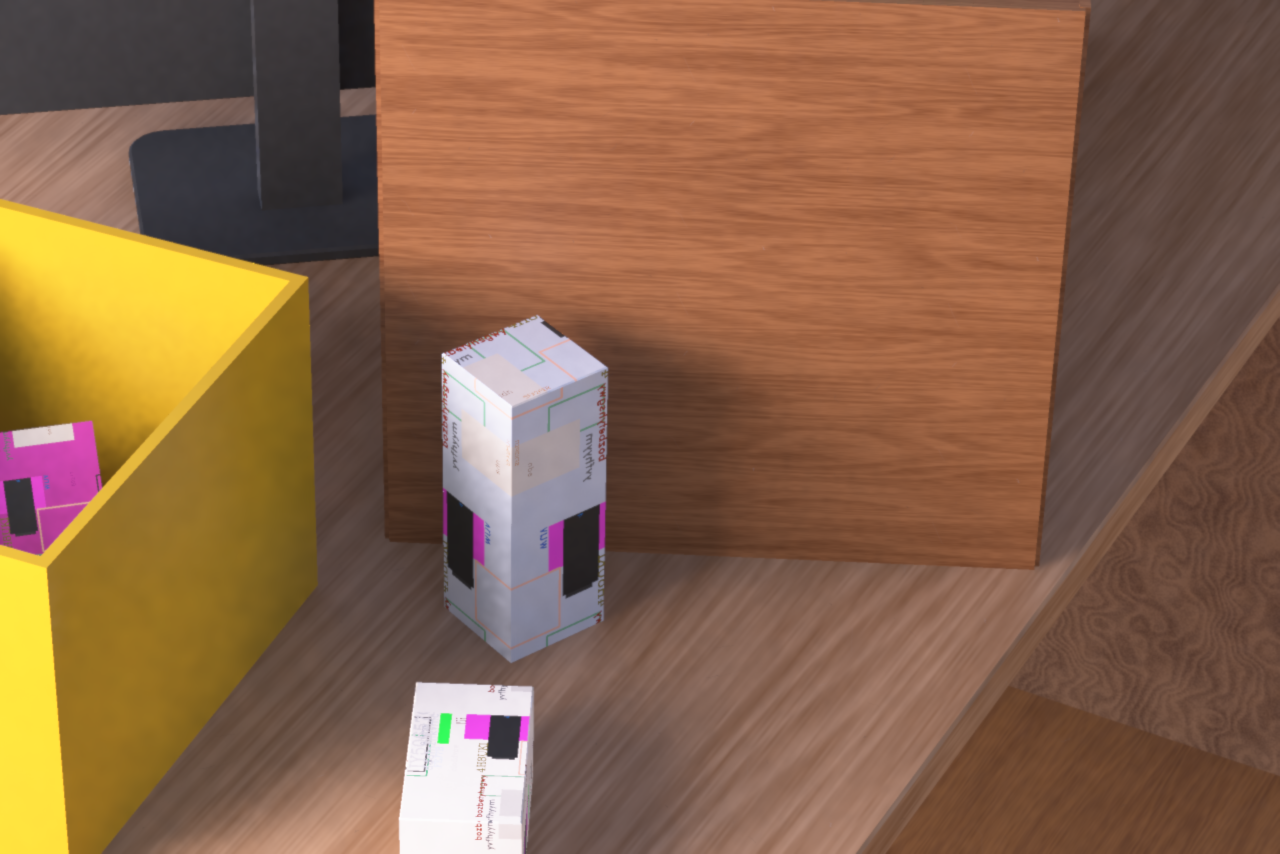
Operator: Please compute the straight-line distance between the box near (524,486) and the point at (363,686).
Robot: I'd say 0.5 ft.
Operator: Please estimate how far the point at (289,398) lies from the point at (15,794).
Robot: Around 1.0 ft.
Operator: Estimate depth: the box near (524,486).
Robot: I'd say 7.9 ft.
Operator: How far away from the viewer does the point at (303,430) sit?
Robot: Looks like 8.0 ft.
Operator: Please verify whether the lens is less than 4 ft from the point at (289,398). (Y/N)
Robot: N
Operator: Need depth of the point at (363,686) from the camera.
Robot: 8.0 ft or so.
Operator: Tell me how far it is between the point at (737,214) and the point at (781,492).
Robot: Approximately 0.6 ft.
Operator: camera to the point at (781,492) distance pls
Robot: It's roughly 8.3 ft from the lens.
